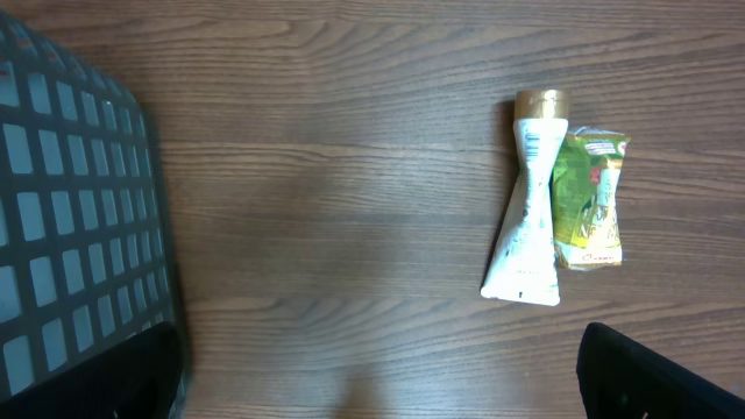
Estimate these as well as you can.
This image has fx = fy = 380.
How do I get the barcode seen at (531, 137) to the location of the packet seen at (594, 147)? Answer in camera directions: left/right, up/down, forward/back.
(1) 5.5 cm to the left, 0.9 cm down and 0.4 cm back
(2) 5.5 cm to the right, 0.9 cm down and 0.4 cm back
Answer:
2
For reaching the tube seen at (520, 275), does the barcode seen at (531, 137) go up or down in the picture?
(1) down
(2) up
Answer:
1
